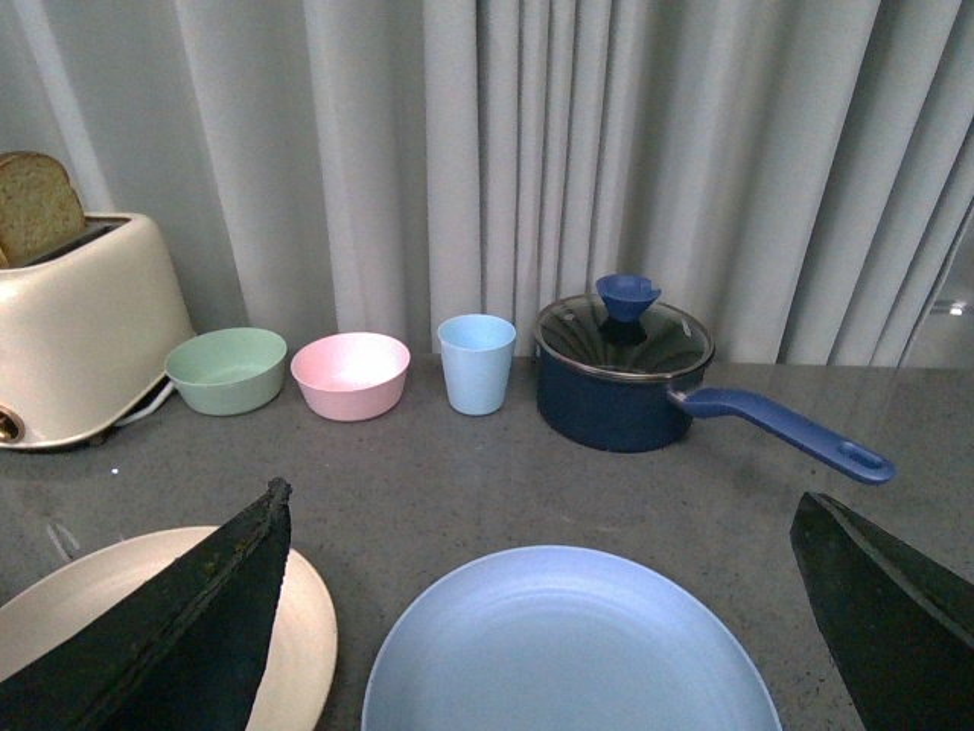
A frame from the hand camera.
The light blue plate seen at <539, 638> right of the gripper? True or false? true
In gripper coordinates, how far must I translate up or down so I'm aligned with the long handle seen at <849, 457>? down by 0.187m
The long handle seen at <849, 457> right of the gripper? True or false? true
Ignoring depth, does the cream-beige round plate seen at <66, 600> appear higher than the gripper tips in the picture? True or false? false
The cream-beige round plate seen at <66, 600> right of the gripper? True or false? false
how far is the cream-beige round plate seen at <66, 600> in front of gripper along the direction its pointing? 0.181m
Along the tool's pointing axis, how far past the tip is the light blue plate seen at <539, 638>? 0.173m
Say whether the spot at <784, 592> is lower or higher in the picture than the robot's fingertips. lower
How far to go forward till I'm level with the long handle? 0.252m
